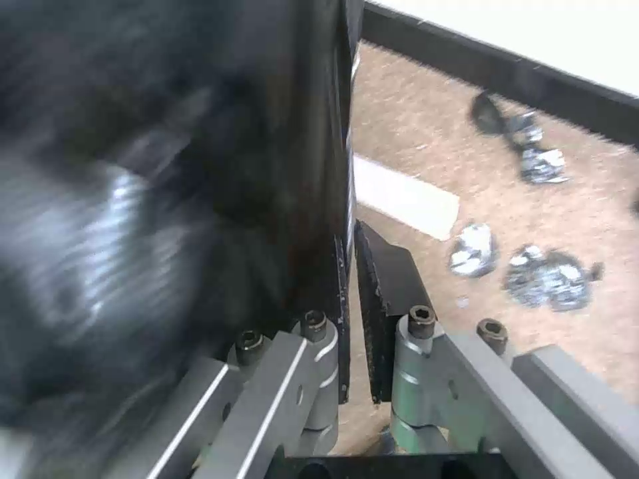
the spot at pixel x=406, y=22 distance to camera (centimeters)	48.8
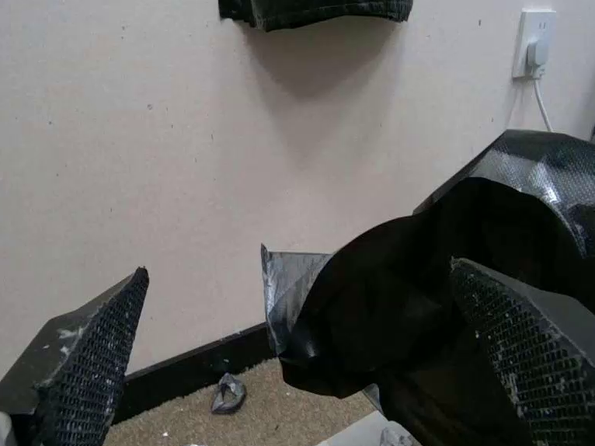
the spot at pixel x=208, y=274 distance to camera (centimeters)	55.9
